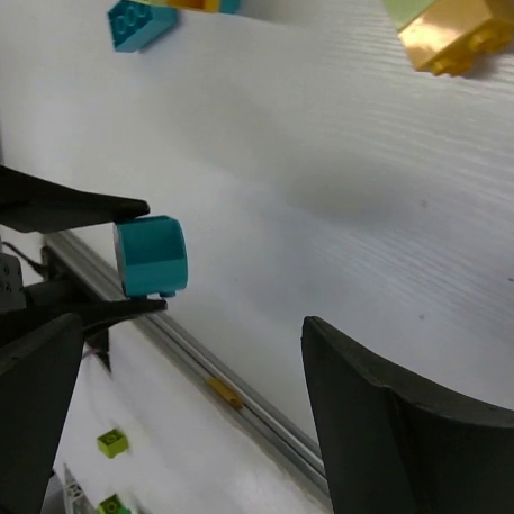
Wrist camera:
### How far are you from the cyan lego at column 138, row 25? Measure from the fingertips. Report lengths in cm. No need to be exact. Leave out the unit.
28

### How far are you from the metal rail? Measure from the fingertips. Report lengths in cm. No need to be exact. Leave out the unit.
25

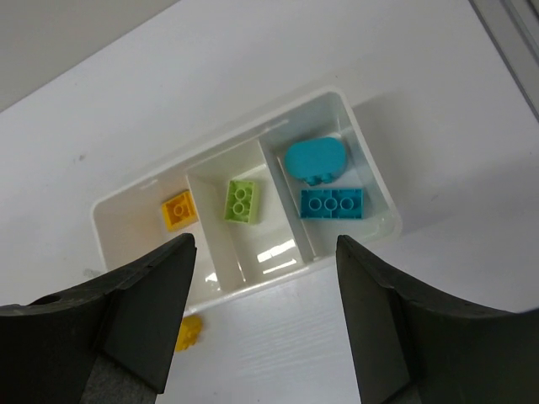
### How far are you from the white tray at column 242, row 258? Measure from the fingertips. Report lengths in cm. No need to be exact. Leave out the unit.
24

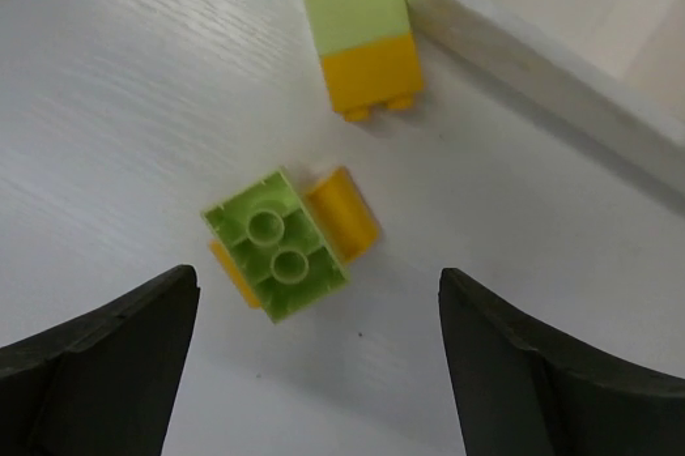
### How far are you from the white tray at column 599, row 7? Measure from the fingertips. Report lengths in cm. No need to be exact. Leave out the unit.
15

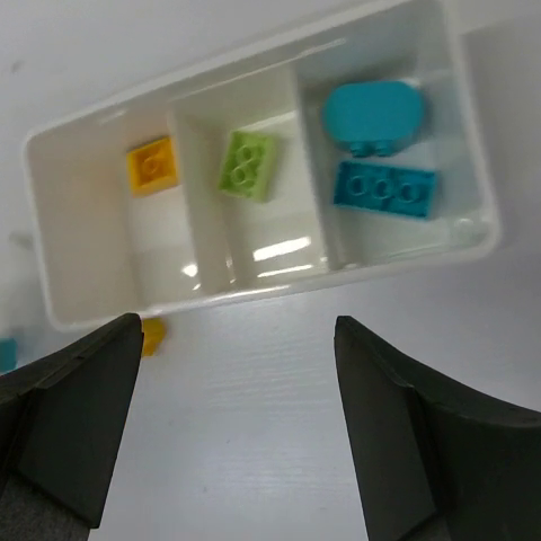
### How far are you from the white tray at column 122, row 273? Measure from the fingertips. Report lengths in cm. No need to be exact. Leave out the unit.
26

